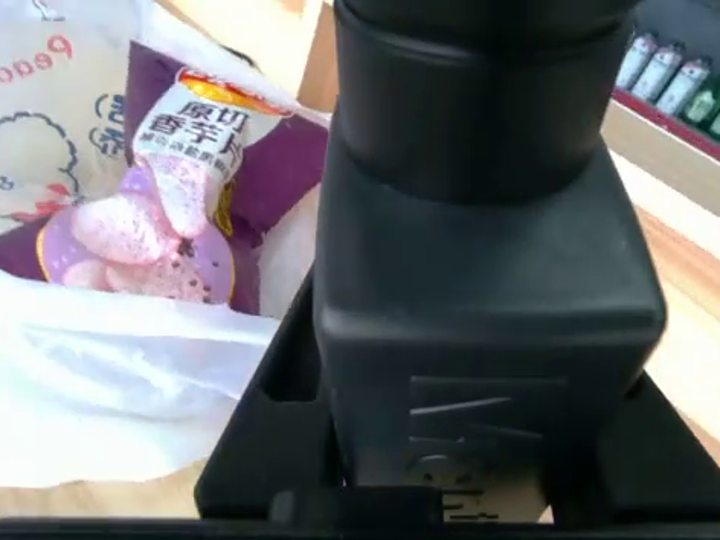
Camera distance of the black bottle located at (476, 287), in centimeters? 5.6
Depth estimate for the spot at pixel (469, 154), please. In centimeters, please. 5.7
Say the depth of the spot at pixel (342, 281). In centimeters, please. 5.7
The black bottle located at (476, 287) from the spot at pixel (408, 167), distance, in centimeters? 1.7
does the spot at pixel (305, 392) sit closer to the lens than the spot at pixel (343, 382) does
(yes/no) no
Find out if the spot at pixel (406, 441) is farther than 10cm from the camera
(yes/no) no
